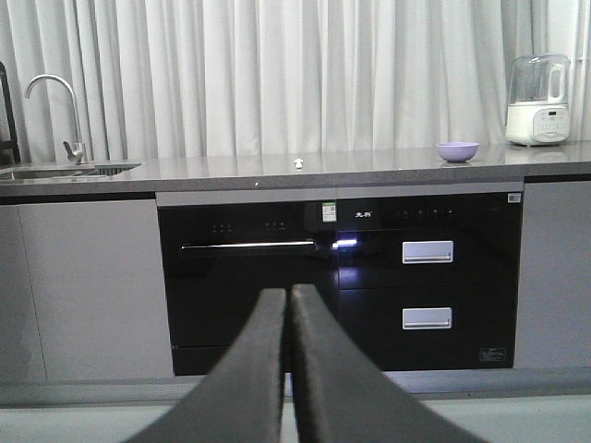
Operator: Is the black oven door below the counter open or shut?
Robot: Shut
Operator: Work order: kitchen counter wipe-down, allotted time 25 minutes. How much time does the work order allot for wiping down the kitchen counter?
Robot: The work order allots 25 minutes for it.
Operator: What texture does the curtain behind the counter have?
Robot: Vertical folds or pleats
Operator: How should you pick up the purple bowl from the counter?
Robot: Grip its rim gently, keeping it level
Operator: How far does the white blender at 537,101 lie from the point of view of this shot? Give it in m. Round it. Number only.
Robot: 1.8
